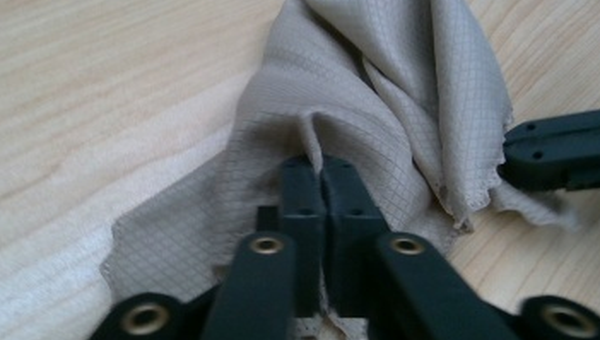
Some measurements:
**Question:** Depth of the cloth at 376,72 from the viewer?
**Answer:** approximately 14.7 centimetres

**Question:** How far off is the cloth at 376,72 from point 67,139?
**Answer:** approximately 11.8 centimetres

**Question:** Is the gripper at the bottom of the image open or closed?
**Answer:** The gripper is closed, with a fold of material pinched between its jaws.

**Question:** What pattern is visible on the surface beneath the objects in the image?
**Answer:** The surface displays a light wood-grain pattern.

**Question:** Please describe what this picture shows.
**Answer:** A black gripper is pinching a crumpled, greyish-beige cloth on a light wood-grain surface, while part of another black device touches the cloth at the right.

**Question:** From where this photo was taken, how far away is point 405,209?
**Answer:** approximately 11.5 centimetres

